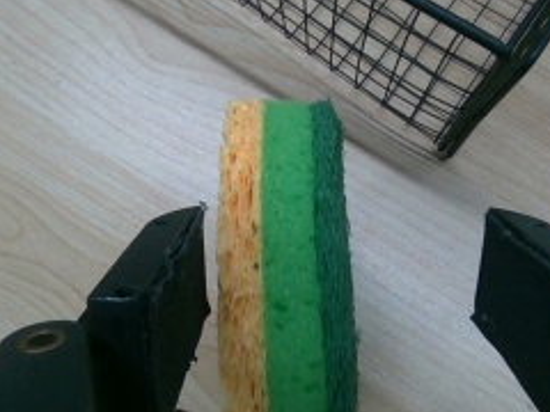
Range to the surface at (81, 266)? -> 0.204 m.
Range to the surface at (420, 362)? -> 0.183 m.
Range to the surface at (184, 76)? -> 0.220 m.
Range to the sponge near (292, 280)? -> 0.095 m.
